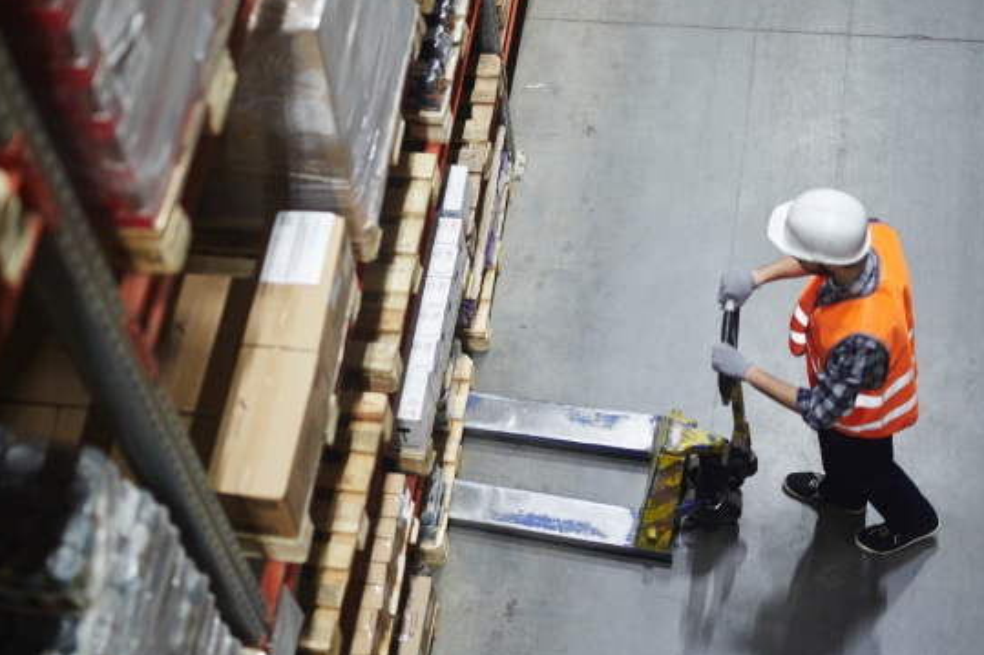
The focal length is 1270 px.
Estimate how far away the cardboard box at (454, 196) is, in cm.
652.0
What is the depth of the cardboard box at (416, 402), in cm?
571.1
